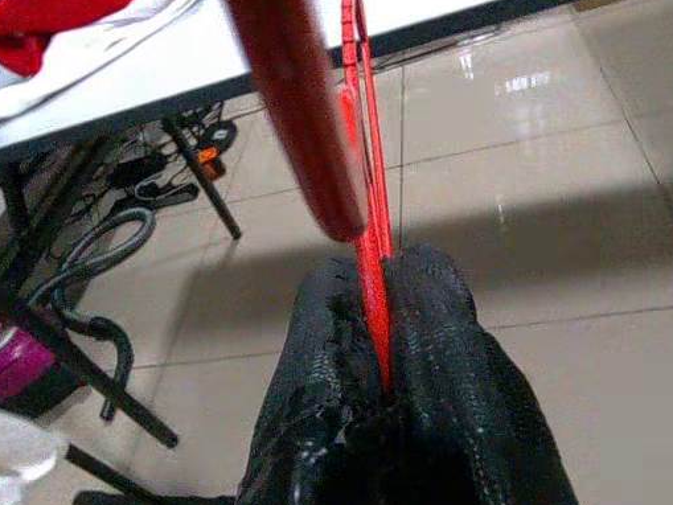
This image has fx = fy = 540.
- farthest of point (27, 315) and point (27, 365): point (27, 365)
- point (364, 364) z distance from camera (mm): 66
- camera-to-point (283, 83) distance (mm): 54
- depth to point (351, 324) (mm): 70
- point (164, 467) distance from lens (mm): 1017
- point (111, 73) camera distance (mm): 507
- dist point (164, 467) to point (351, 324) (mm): 1076
